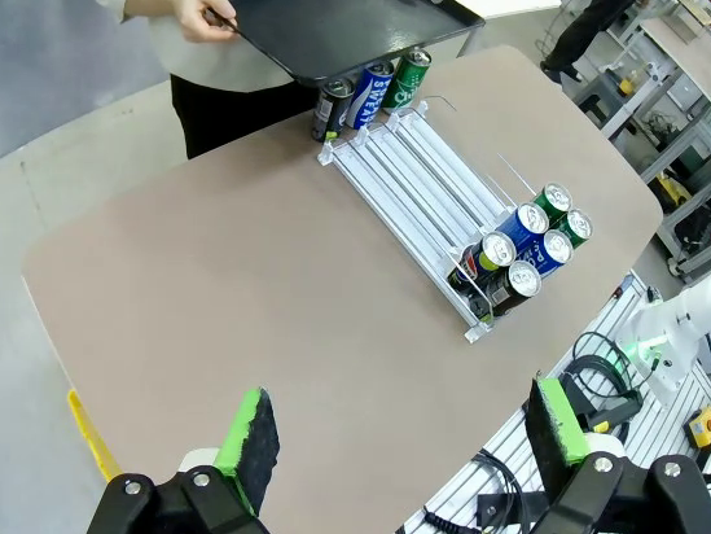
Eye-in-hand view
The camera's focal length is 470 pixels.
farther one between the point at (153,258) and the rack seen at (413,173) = rack seen at (413,173)
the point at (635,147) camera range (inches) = 102.0
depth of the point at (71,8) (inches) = 76.0
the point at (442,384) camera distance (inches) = 25.1
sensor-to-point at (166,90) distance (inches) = 72.1
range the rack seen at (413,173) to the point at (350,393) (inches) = 15.1
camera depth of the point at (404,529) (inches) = 26.1
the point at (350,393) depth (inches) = 23.5
